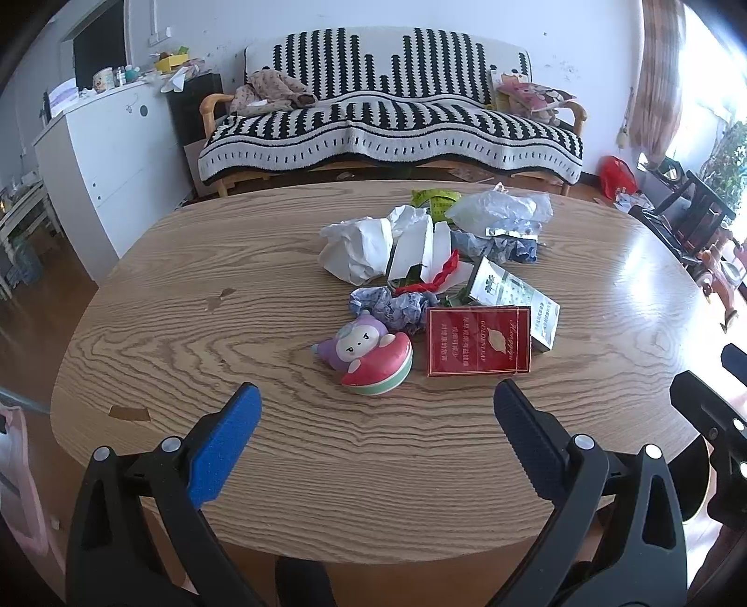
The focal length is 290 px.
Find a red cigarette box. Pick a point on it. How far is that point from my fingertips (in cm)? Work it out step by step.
Where the fingertips would meet: at (374, 378), depth ≈ 13.1 cm
Red cigarette box: at (479, 341), depth ≈ 22.0 cm
Forward = object depth − fingertip depth = 22.0 − 13.1 = 8.9 cm
Right of the fingertips ≈ 8.4 cm
Down from the fingertips ≈ -0.4 cm
Distance = √(forward² + right² + down²) = √(8.9² + 8.4² + (-0.4)²) = 12.2 cm
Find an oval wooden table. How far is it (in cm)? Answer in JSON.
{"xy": [234, 327], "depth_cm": 27.6}
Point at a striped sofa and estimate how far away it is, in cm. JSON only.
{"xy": [392, 126], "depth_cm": 89.6}
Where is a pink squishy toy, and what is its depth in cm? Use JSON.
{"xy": [369, 355], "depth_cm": 21.1}
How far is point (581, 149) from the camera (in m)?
0.919
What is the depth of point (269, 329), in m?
0.275
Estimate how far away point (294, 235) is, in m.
0.385
